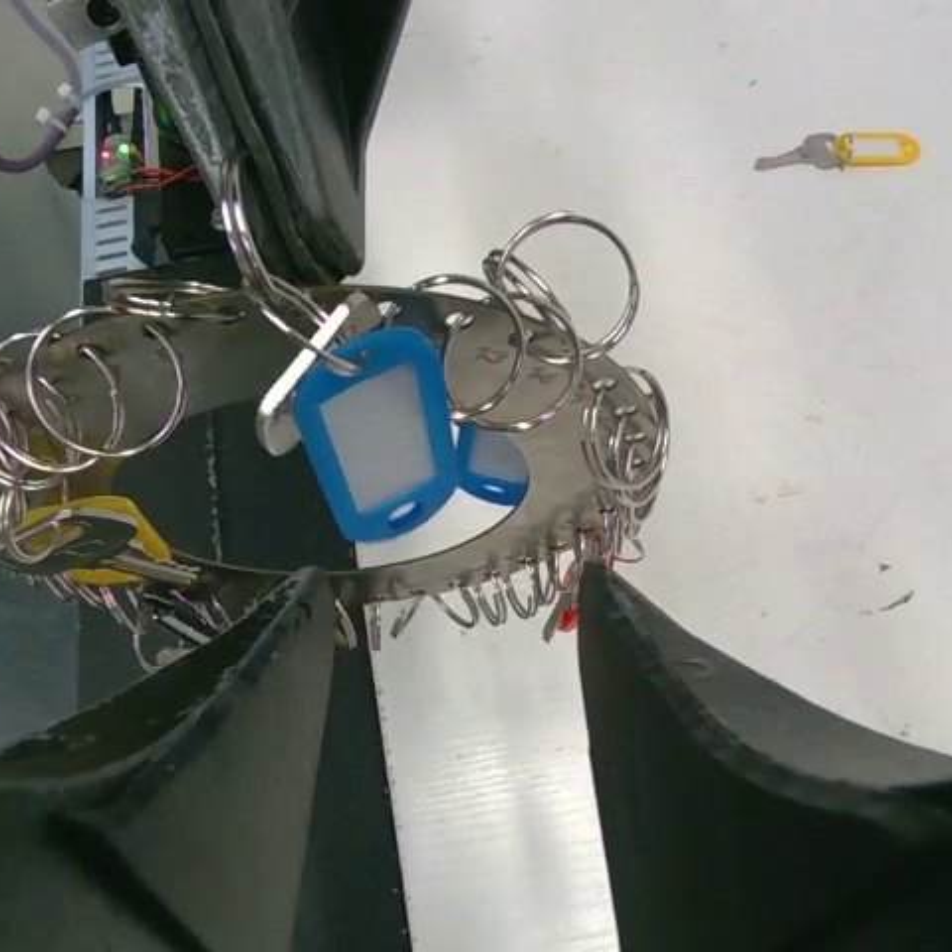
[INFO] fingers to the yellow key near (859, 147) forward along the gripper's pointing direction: 36.6 centimeters.
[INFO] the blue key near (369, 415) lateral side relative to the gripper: Left.
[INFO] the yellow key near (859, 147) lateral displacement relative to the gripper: Right 22.3 centimeters.
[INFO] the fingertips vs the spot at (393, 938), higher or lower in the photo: Higher.
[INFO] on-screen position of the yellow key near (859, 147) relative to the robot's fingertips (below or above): Above.
